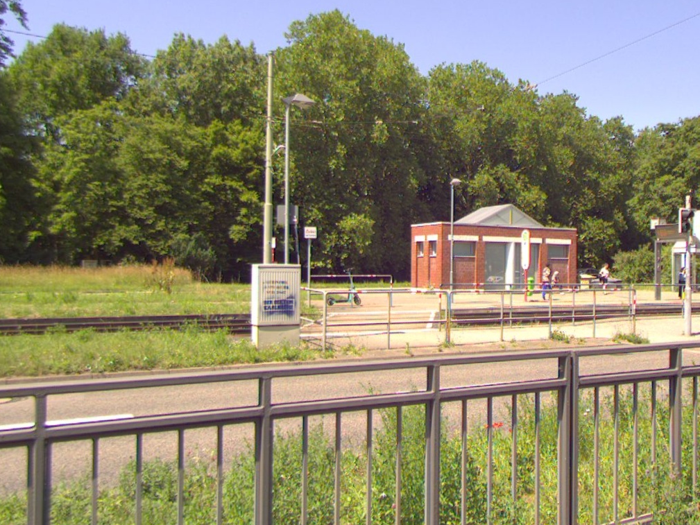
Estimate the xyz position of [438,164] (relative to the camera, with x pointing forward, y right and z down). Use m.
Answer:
(66.05, 8.67, -9.18)

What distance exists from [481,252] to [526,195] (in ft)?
114

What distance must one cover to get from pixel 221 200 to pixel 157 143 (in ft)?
21.2

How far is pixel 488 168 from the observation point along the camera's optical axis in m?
69.7

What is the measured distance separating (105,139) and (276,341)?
53.2 m

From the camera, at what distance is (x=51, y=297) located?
1963cm

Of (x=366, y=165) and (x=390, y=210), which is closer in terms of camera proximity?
(x=366, y=165)

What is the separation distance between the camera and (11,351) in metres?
10.2

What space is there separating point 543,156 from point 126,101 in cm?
4120

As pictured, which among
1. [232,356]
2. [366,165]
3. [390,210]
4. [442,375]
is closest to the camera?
[442,375]

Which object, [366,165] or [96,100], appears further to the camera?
[96,100]

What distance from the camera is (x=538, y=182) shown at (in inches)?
2772

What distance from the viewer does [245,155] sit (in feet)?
174

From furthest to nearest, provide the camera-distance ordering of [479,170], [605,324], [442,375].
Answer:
[479,170]
[605,324]
[442,375]

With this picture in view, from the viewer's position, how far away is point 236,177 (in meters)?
51.7

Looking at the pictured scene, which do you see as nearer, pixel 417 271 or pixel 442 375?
pixel 442 375

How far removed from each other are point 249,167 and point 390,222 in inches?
564

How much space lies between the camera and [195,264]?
4960cm

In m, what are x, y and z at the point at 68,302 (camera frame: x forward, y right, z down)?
(19.60, -7.54, 1.04)

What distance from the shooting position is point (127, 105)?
198 ft

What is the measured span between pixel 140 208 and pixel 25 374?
4016 centimetres

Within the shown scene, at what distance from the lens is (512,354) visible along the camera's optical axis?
481 inches

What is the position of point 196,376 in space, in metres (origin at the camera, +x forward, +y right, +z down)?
(9.97, -2.12, 1.54)
